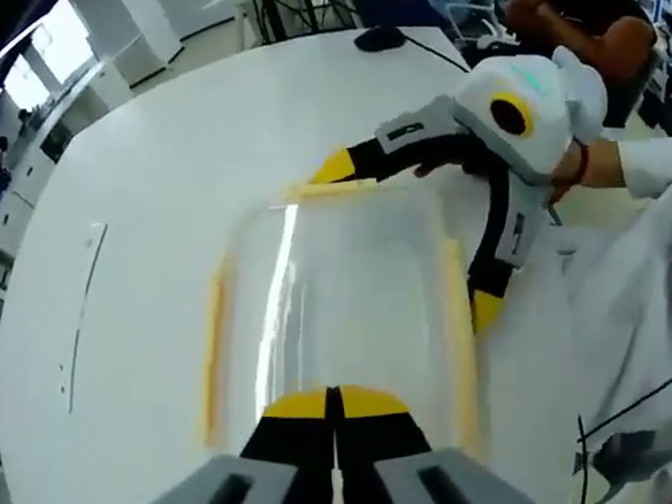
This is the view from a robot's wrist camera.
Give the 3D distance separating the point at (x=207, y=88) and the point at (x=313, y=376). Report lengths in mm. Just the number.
548

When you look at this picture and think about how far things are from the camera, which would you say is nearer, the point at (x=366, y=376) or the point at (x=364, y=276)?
point at (x=366, y=376)

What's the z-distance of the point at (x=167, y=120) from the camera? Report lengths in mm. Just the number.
436

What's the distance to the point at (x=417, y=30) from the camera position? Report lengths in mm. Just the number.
433

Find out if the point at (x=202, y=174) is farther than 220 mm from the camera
yes

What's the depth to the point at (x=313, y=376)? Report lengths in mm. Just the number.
202

